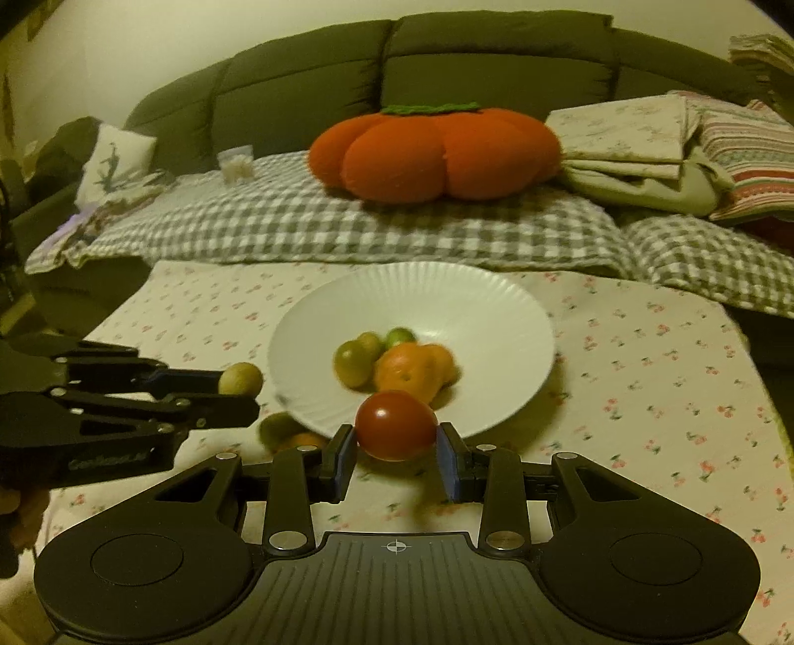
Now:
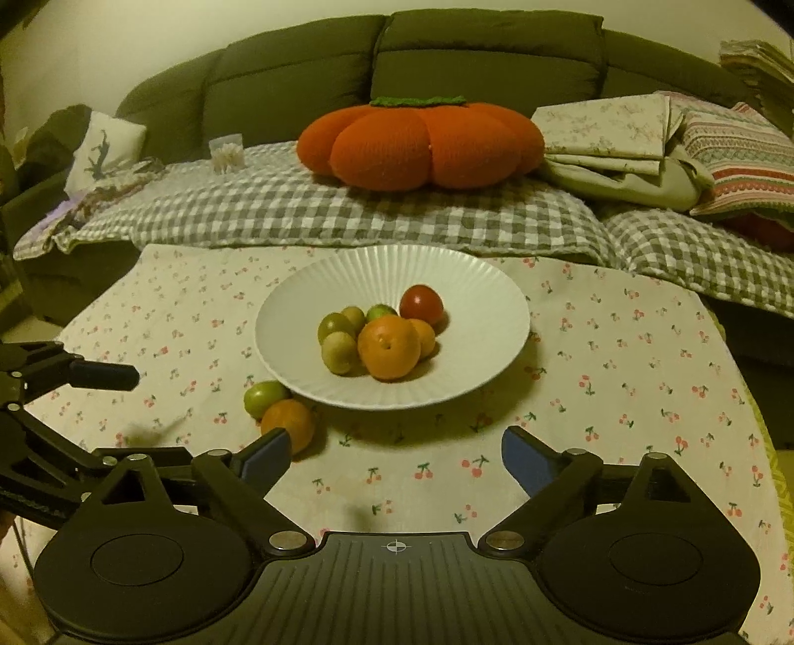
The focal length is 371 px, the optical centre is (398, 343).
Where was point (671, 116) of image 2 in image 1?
[687, 117]
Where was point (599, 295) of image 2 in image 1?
[622, 310]
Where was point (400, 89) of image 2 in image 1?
[411, 95]
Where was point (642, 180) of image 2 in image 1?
[662, 185]
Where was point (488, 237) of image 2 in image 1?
[508, 250]
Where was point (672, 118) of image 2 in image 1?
[689, 119]
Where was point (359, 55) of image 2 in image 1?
[367, 61]
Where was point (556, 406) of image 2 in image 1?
[581, 433]
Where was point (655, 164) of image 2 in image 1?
[674, 168]
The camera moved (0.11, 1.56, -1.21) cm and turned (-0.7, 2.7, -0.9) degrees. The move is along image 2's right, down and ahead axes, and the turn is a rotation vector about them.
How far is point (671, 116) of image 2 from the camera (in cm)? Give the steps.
In image 1: (687, 117)
Lens distortion: too large to triangulate
Depth by eye ≈ 40.6 cm
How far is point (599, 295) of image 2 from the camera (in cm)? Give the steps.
In image 1: (622, 310)
Lens distortion: too large to triangulate
Depth by eye ≈ 33.9 cm
